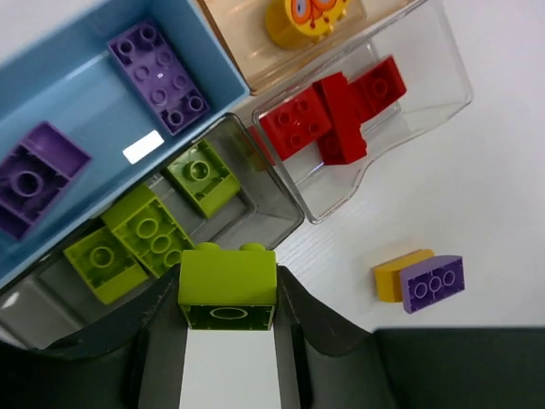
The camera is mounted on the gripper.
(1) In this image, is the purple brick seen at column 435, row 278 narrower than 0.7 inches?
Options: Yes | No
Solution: No
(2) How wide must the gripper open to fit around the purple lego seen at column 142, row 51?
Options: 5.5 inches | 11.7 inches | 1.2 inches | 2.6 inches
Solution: 1.2 inches
